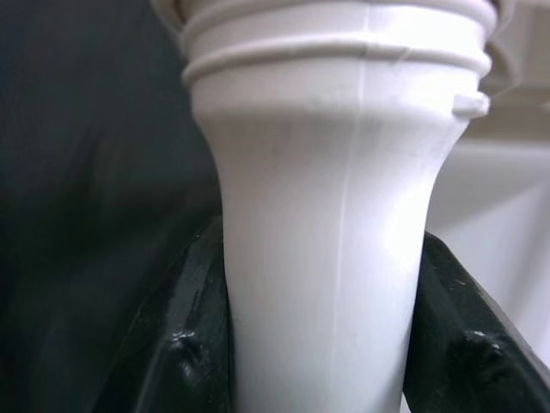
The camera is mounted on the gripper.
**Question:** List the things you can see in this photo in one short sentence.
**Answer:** A white, tapered plastic-looking object with a ridged top sits between two black gripper fingers, with a dark area on the left and blurry pale surfaces on the right.

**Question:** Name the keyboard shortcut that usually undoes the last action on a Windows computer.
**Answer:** Ctrl+Z

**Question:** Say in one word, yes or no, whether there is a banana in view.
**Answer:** No

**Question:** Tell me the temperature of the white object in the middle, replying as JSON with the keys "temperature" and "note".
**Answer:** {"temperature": null, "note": "The temperature can't be told from the photo."}

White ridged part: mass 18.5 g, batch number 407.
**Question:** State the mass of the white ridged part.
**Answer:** 18.5 g

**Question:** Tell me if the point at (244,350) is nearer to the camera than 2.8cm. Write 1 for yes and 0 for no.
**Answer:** 0

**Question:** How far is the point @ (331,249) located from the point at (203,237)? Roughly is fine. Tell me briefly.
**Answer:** That's roughly 3cm.

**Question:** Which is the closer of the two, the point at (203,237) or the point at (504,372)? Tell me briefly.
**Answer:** Should be the point at (504,372).

